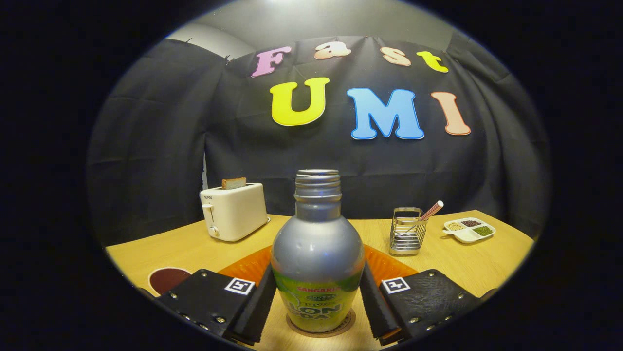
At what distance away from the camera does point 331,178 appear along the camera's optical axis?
3.72 inches

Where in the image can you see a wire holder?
(406, 233)

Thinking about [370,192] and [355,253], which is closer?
[355,253]

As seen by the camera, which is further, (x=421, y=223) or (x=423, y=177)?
(x=423, y=177)

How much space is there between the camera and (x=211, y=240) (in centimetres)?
36.3

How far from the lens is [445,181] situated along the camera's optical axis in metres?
0.527

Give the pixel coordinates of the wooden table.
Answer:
(462, 263)

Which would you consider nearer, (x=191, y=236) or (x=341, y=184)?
(x=191, y=236)

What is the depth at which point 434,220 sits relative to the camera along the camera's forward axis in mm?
431

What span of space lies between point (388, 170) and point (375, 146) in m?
0.123

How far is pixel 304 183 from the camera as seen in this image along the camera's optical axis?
0.308ft

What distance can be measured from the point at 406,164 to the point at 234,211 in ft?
2.084

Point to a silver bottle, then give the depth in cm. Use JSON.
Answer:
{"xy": [317, 253], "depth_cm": 8.2}

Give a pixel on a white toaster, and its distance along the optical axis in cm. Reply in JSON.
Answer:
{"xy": [233, 212], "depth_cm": 37.1}

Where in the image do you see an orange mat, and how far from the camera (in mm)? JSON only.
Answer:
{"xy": [243, 267], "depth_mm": 92}

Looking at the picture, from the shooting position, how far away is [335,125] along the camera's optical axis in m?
0.631

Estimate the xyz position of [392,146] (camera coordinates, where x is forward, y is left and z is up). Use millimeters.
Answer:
(582, -313, 167)

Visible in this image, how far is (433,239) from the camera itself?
1.021ft

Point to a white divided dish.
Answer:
(469,229)

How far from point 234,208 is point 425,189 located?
0.698 m

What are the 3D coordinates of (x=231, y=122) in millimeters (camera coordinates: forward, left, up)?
(755, 473, 384)

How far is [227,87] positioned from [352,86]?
820mm

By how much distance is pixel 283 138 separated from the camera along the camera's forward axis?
68.5cm
